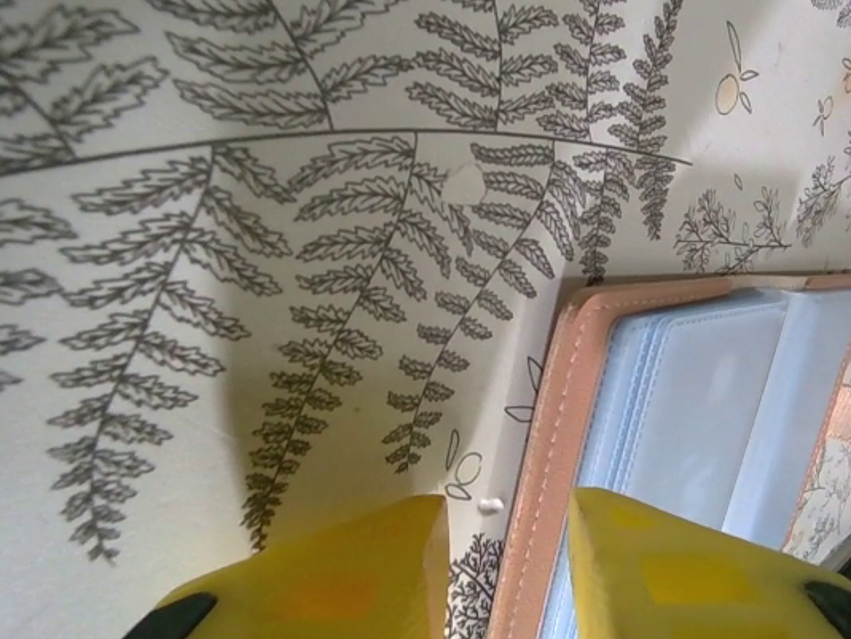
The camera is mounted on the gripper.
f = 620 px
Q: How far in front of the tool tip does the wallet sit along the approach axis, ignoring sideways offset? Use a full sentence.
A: Ignoring sideways offset, the wallet is ahead of the fingertips along the tool axis by 0.036 metres.
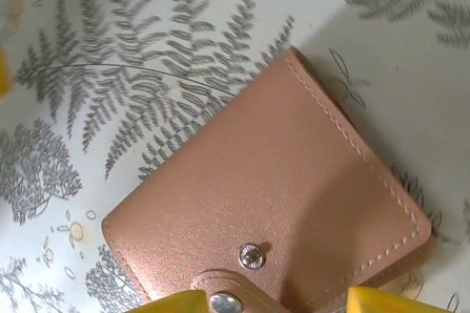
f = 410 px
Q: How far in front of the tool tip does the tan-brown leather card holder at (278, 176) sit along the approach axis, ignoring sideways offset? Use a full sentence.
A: Ignoring sideways offset, the tan-brown leather card holder is ahead of the fingertips along the tool axis by 0.042 metres.
